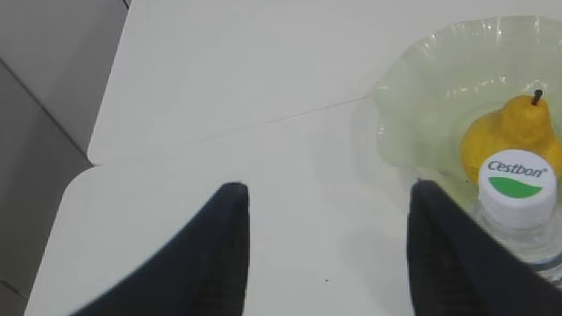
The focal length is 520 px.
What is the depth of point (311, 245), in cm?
43.2
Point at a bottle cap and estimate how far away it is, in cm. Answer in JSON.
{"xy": [517, 180], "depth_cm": 22.7}
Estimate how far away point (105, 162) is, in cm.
56.7
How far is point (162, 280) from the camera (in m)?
0.079
